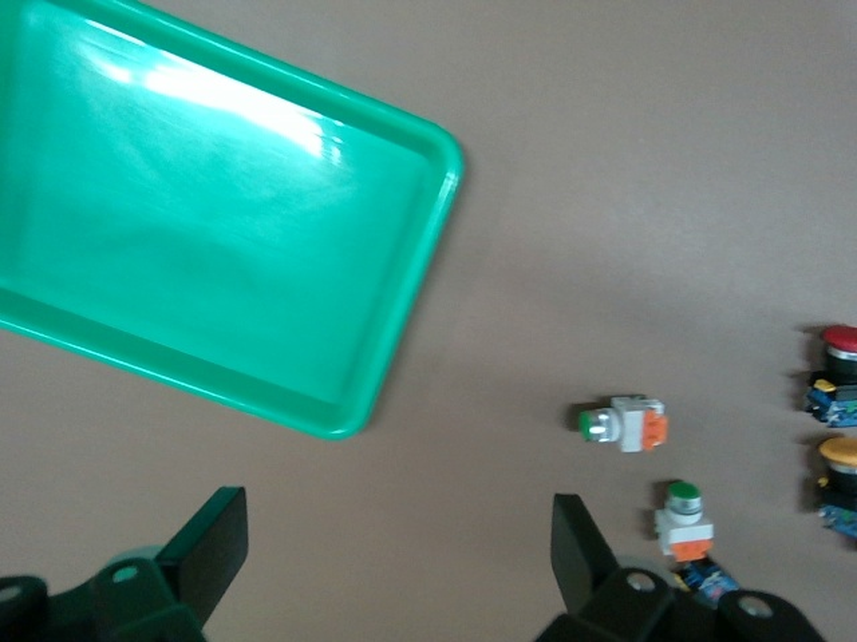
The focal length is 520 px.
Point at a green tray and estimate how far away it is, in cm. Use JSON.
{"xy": [402, 269], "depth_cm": 38.7}
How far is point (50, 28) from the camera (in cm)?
35.3
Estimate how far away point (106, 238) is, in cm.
39.3
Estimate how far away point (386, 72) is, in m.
0.37
